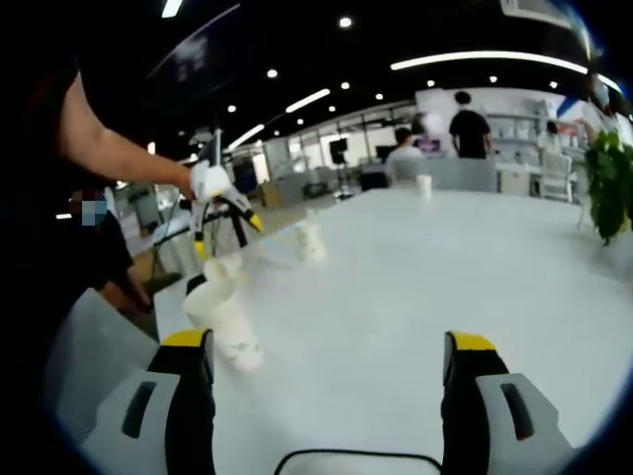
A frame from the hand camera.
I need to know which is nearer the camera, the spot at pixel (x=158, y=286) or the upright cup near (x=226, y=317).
the upright cup near (x=226, y=317)
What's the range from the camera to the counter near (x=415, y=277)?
roughly 33.4 centimetres
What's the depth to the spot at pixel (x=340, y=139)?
roughly 431.6 centimetres
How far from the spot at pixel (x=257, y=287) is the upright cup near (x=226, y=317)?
roughly 22.7 centimetres
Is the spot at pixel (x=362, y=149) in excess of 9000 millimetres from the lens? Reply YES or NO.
NO
